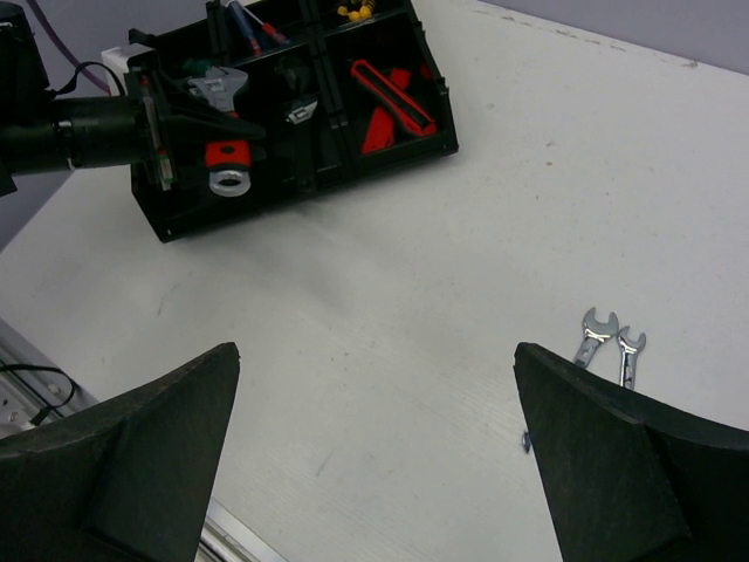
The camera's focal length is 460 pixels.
(1) How far must the fingertips go to be at the black divided tray seen at (439, 138), in centimeters?
Solution: 40.6 centimetres.
(2) What's the depth of the red-handled wrench seen at (229, 166) in this frame, in centimeters?
Solution: 36.7 centimetres.
(3) Where does the red-handled wrench seen at (229, 166) sit, left or right, with respect to the gripper?
Solution: Left.
